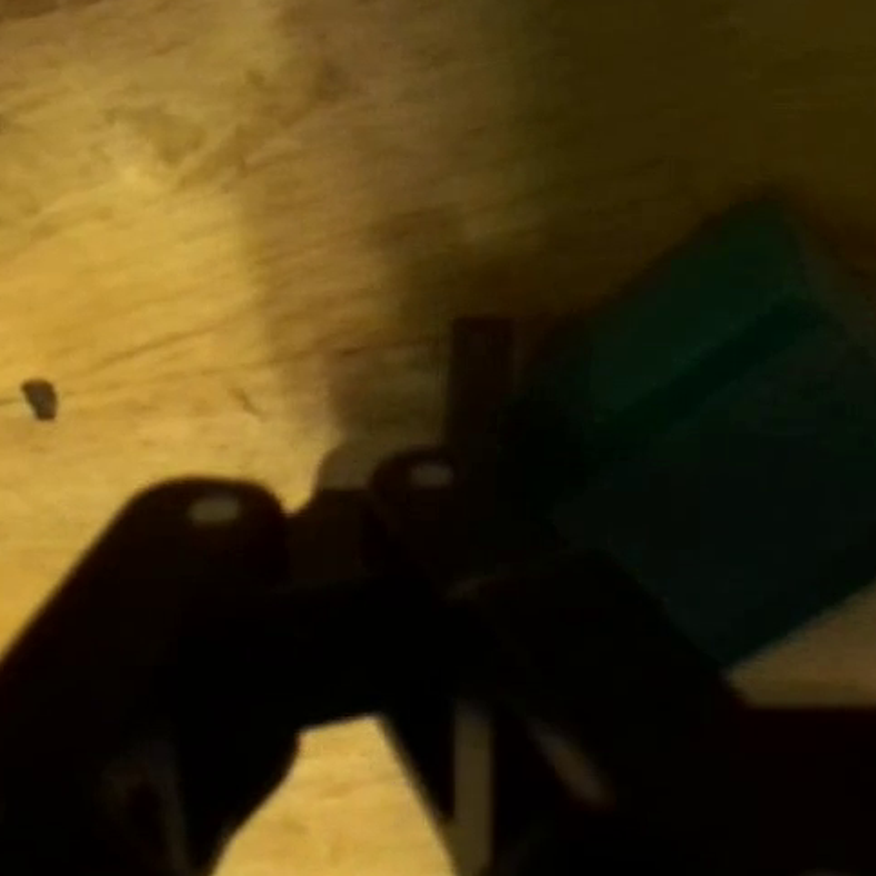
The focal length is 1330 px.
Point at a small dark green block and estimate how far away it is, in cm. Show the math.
Pixel: (726, 434)
Edges: (621, 295), (847, 594)
Span in pixels = sqrt((847 - 621)^2 + (594 - 295)^2) = 375 px
Actual span: about 4.1 cm
Distance = focal length * actual span / span in pixels = 1330 * 4.1 / 375 = 14.5 cm
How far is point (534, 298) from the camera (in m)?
0.165
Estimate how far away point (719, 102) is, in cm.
15.3
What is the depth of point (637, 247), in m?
0.161
